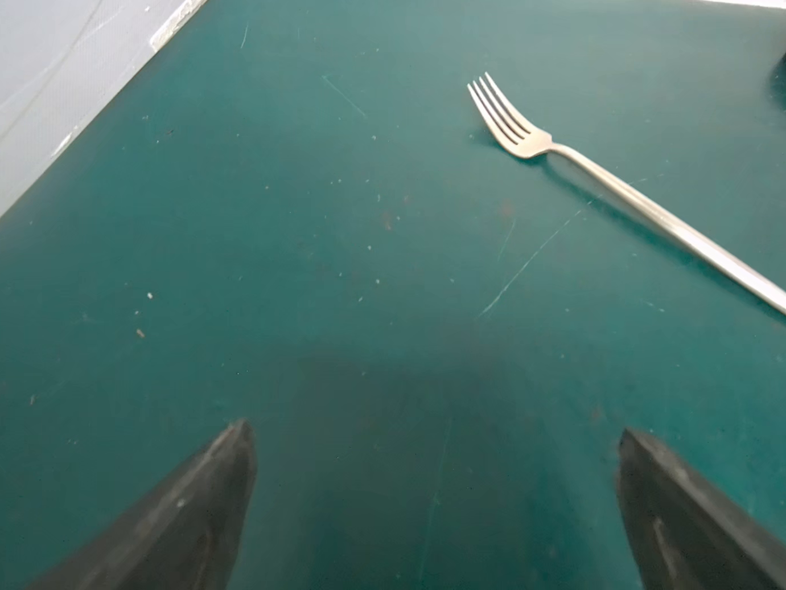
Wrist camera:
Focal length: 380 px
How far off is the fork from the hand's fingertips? ~176 mm
